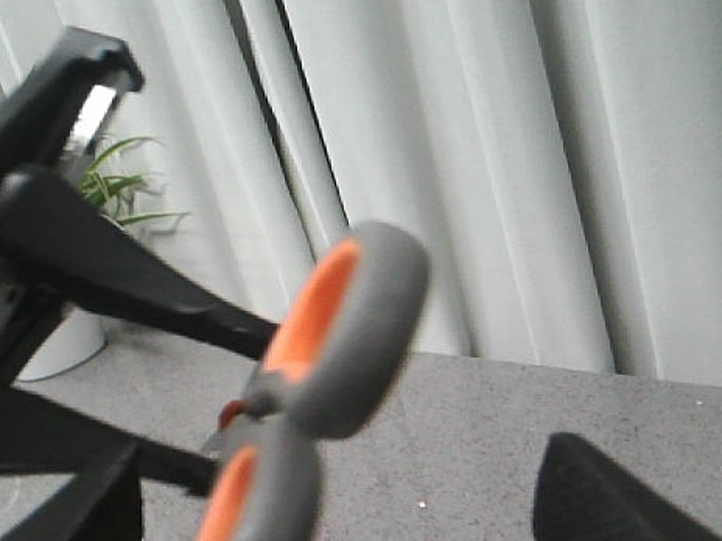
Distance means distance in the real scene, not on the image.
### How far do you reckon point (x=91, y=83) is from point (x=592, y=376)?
592 millimetres.

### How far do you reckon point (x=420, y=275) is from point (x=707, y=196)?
537 millimetres.

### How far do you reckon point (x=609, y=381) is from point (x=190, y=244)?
591 millimetres.

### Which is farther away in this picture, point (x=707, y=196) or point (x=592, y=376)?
Point (x=592, y=376).

